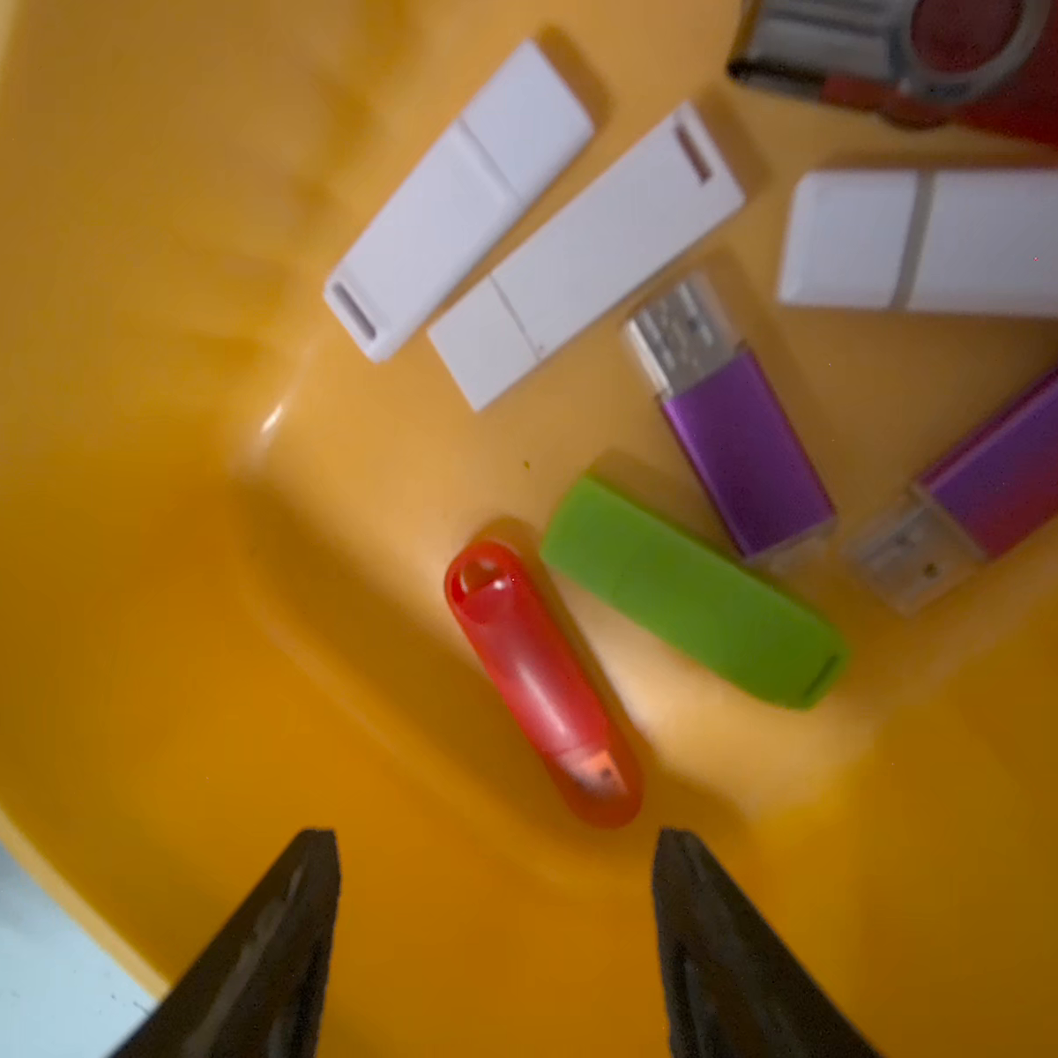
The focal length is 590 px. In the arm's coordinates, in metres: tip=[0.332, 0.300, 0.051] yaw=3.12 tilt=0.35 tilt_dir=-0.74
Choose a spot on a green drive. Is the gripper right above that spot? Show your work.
Green drive: at (696, 595)
Spot straight below the gripper: (524, 736)
Gap right in the picture: about 0.032 m
Gap up in the picture: about 0.034 m
Picture right, in the arm's axes = (cos(yaw), sin(yaw)) = (cos(3.12), sin(3.12)) = (-1.000, 0.022)
Picture up, in the arm's axes = (-sin(yaw), cos(yaw)) = (-0.022, -1.000)
Move = gap right * picture right + gap up * picture up = 0.032 * (-1.000, 0.022) + 0.034 * (-0.022, -1.000) = (-0.033, -0.033) m
Target = tip + move = (0.332, 0.300) + (-0.033, -0.033) = (0.299, 0.267) m
Length of the move = sqrt((-0.033)^2 + (-0.033)^2) = 0.047 m
Lined up (within 0.02 m)? 0.047 >= 0.02, so no
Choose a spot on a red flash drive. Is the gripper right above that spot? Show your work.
Red flash drive: at (539, 678)
Spot straight below the gripper: (524, 736)
Gap right in the picture: about 0.003 m
Gap up in the picture: about 0.014 m
Picture right, in the arm's axes = (cos(yaw), sin(yaw)) = (cos(3.12), sin(3.12)) = (-1.000, 0.022)
Picture up, in the arm's axes = (-sin(yaw), cos(yaw)) = (-0.022, -1.000)
Move = gap right * picture right + gap up * picture up = 0.003 * (-1.000, 0.022) + 0.014 * (-0.022, -1.000) = (-0.003, -0.014) m
Target = tip + move = (0.332, 0.300) + (-0.003, -0.014) = (0.329, 0.286) m
Length of the move = sqrt((-0.003)^2 + (-0.014)^2) = 0.014 m
Lined up (within 0.02 m)? 0.014 < 0.02, so yes
